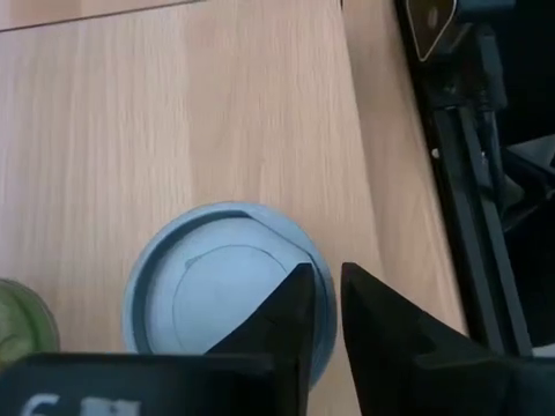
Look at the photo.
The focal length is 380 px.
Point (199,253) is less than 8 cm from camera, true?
No.
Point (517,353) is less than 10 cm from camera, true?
No.
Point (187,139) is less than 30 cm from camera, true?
Yes.
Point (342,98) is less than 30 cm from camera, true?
Yes.
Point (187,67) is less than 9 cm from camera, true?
No.
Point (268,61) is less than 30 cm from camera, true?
Yes.
